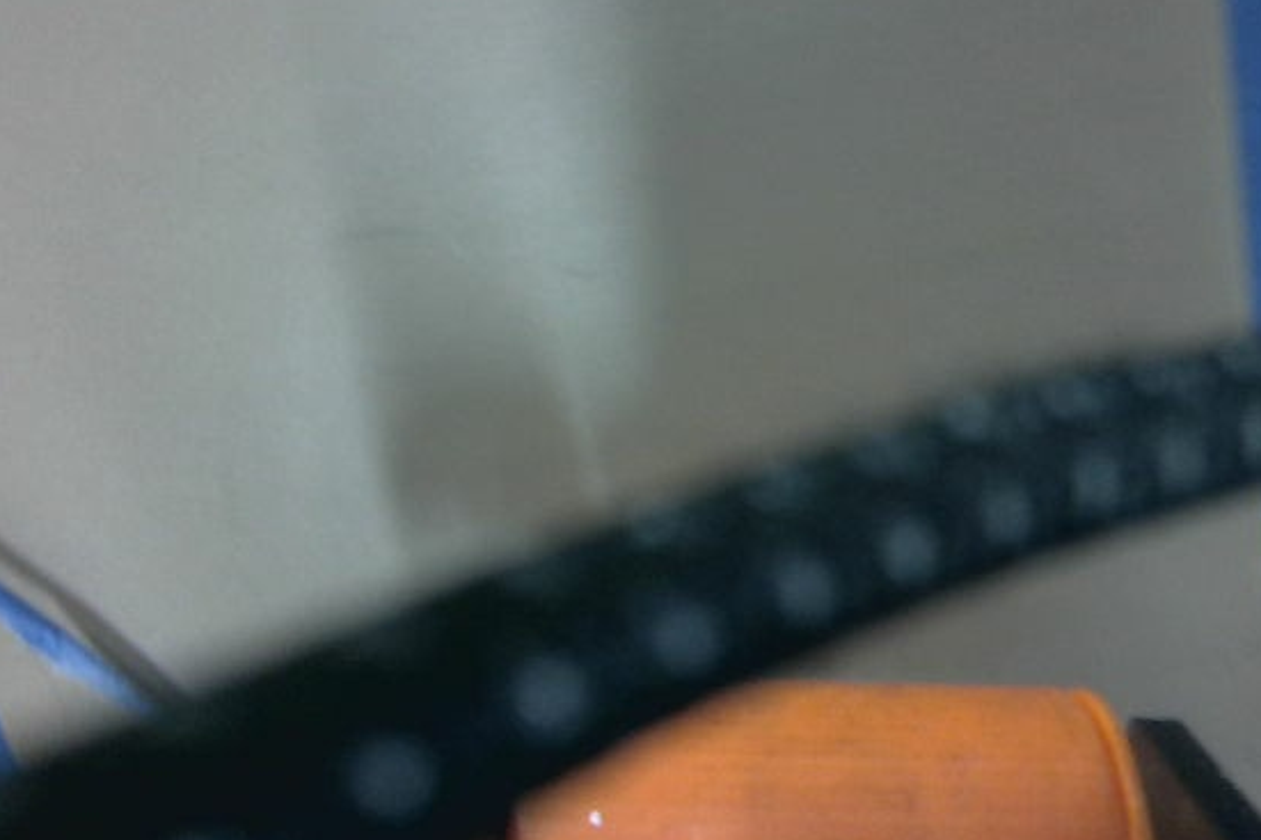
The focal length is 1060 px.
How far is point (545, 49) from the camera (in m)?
0.169
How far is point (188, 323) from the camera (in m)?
0.177
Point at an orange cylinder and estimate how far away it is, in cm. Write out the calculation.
Position in the image: (795, 802)
Edge pixels: (527, 803), (1143, 803)
Apparent span = 1143 - 527 = 616 px
Physical span ≈ 7.4 cm
Distance from the camera = focal length × physical span / apparent span = 1060 × 7.4 / 616 = 12.7 cm
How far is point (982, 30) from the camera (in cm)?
16.9
